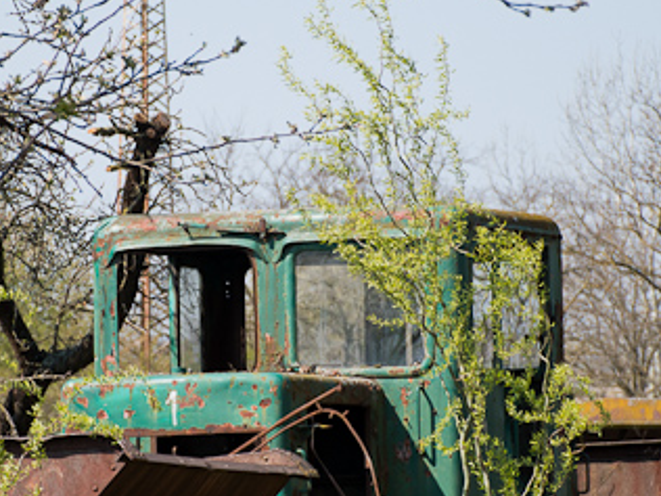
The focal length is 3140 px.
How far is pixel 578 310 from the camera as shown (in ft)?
215

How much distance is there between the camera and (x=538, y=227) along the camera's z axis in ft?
59.5

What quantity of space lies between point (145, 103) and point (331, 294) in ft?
5.00

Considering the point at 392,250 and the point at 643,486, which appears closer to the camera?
the point at 392,250

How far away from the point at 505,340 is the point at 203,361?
109 inches

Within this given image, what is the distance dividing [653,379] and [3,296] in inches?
2117

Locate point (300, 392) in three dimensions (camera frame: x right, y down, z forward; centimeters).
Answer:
(-15, 74, 1601)

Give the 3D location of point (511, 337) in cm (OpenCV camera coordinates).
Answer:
(95, 47, 1654)

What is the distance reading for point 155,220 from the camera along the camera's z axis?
58.5 ft

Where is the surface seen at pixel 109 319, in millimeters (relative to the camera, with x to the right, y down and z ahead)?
(-1288, 415, 18295)

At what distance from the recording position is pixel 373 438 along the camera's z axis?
1700 centimetres

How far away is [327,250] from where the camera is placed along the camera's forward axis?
56.6 feet

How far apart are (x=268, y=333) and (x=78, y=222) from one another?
15.4 ft

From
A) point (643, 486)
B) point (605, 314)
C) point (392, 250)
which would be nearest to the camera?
point (392, 250)

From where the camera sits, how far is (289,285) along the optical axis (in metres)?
17.4

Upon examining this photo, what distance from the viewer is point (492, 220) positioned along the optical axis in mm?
16770

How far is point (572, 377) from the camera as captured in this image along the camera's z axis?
52.8ft

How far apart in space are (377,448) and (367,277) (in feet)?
5.55

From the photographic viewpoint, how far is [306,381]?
52.9ft

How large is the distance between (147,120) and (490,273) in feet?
21.0

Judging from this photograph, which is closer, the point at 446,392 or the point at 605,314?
the point at 446,392

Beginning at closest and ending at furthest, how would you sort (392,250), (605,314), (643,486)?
(392,250)
(643,486)
(605,314)

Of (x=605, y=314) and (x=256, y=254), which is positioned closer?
(x=256, y=254)
